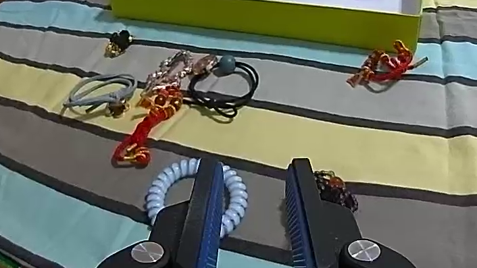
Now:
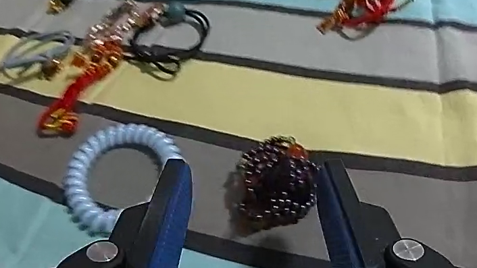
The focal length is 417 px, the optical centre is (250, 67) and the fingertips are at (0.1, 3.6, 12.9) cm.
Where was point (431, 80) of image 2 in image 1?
[440, 126]
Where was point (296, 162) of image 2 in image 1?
[338, 190]
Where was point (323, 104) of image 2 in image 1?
[354, 145]
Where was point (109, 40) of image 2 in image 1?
[170, 86]
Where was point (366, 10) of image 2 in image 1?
[389, 67]
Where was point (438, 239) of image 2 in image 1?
[444, 250]
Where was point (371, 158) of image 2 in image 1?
[392, 188]
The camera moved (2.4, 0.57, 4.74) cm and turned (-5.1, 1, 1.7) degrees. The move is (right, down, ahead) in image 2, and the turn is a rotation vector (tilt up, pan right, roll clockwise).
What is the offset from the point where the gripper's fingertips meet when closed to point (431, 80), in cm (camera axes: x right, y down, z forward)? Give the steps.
Match in image 1: (440, 126)
Lens distortion: too large to triangulate
Depth ≈ 19.8 cm
Right of the camera ≈ 9.2 cm
Down from the camera ≈ 0.7 cm
Offset = (right, down, depth) − fingertips = (9.2, 0.7, 19.8) − (0.1, 3.6, 12.9) = (9.1, -2.9, 6.9) cm
Between the fingers? no
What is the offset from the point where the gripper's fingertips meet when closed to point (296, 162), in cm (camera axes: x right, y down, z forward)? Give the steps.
Match in image 1: (338, 190)
Lens distortion: too large to triangulate
Depth ≈ 15.5 cm
Right of the camera = (x − centre x) × depth ÷ focal length = (296 − 250) × 15.5 ÷ 417 = 1.7 cm
Down from the camera = (y − centre y) × depth ÷ focal length = (162 − 67) × 15.5 ÷ 417 = 3.5 cm
Offset = (right, down, depth) − fingertips = (1.7, 3.5, 15.5) − (0.1, 3.6, 12.9) = (1.6, -0.1, 2.6) cm
Between the fingers? no
